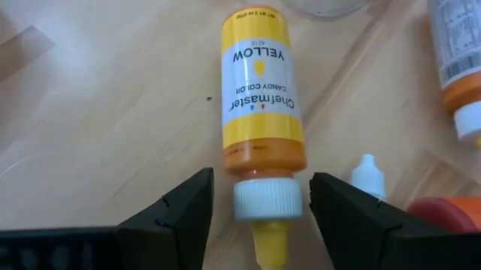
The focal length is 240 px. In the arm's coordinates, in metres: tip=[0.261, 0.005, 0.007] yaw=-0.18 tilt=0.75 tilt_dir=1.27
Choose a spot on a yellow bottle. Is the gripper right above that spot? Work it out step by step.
Yellow bottle: at (261, 97)
Spot straight below the gripper: (265, 179)
Offset right in the picture ≈ -0.005 m
Offset up in the picture ≈ 0.028 m
Picture right, in the arm's axes = (cos(yaw), sin(yaw)) = (cos(-0.18), sin(-0.18)) = (0.984, -0.179)
Picture up, in the arm's axes = (-sin(yaw), cos(yaw)) = (0.179, 0.984)
Move = offset right × picture right + offset up × picture up = -0.005 × (0.984, -0.179) + 0.028 × (0.179, 0.984) = (0.000, 0.028) m
Goal = tip + move = (0.261, 0.005) + (0.000, 0.028) = (0.261, 0.033) m
Length of the move = √(0.000² + 0.028²) = 0.028 m
Lined up (within 0.02 m)? 0.028 ≥ 0.02, so no
